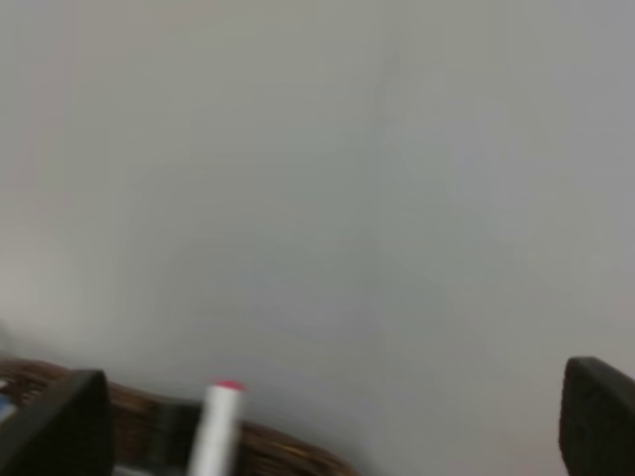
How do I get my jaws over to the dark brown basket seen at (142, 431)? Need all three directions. Left 4.6 in, down 8.1 in, forward 9.2 in
